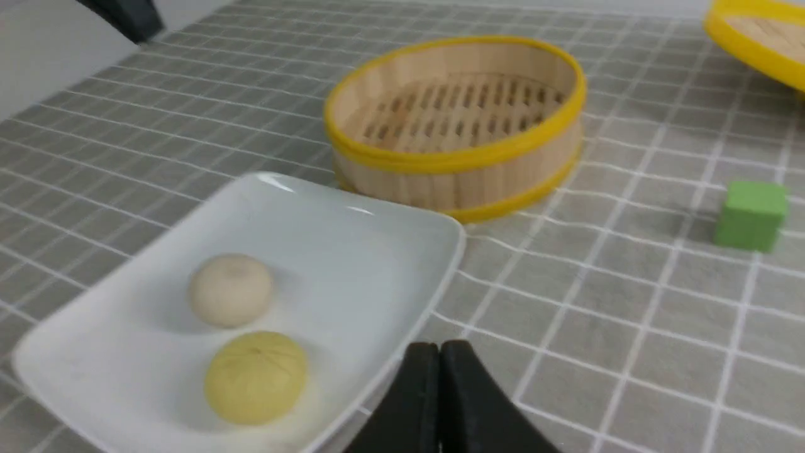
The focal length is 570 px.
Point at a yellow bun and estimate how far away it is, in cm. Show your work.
Position in the image: (255, 379)
Endpoints: (205, 378), (306, 378)
Apparent size = 306 - 205 = 101 px
Real size ~ 5.4 cm
Depth = focal length * real size / apparent size = 570 * 5.4 / 101 = 30.5 cm
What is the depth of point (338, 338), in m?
0.371
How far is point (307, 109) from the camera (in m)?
0.670
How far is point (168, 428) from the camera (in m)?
0.337
